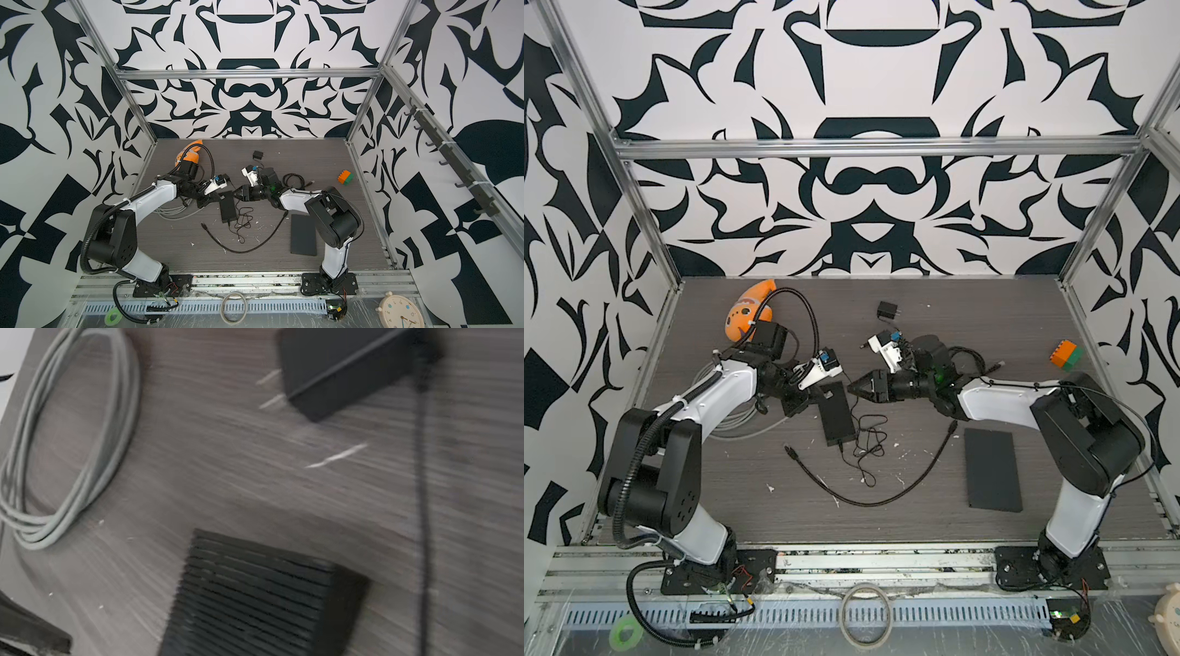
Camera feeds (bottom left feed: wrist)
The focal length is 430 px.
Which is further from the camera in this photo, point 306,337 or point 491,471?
point 306,337

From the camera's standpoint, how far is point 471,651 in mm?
158

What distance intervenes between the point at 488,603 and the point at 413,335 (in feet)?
0.280

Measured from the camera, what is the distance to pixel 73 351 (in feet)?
1.297

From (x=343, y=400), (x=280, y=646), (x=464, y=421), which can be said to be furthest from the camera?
(x=343, y=400)

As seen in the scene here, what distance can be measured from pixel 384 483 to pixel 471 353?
4.8 cm

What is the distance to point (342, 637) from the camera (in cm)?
17.0

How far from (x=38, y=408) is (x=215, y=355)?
22.8 cm

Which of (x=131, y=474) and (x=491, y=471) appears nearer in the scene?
(x=491, y=471)

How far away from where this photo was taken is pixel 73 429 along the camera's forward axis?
1.151 ft

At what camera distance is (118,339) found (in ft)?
1.073

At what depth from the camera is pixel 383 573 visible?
18.0cm

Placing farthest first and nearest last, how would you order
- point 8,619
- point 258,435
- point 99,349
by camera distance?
point 99,349 → point 258,435 → point 8,619

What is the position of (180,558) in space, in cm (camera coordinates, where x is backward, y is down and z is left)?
(-23.4, 3.4, 4.3)

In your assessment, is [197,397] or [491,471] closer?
[491,471]

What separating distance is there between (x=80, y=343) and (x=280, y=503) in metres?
0.283

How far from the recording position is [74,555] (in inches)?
11.60

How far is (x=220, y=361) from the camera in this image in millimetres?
267

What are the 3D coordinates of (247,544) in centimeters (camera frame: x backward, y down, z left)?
(-18.1, 2.0, 0.6)

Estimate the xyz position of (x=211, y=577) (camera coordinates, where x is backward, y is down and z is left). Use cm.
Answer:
(-18.5, 3.4, 2.1)

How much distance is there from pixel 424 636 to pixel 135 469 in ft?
0.612

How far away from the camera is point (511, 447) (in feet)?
0.573

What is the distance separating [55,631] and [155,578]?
10.6 cm
